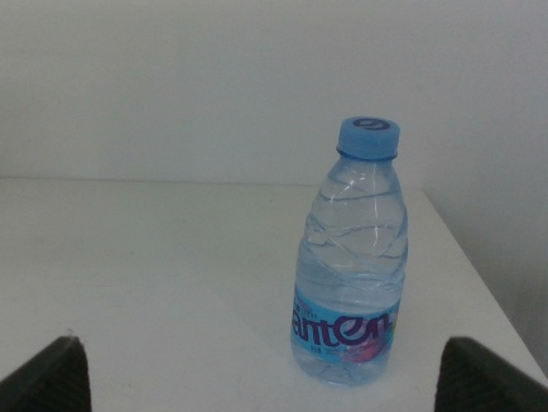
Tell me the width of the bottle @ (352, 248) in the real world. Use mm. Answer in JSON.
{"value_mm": 62}
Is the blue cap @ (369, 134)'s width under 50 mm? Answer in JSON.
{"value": true}
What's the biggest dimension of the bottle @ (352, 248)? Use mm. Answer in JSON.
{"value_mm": 169}
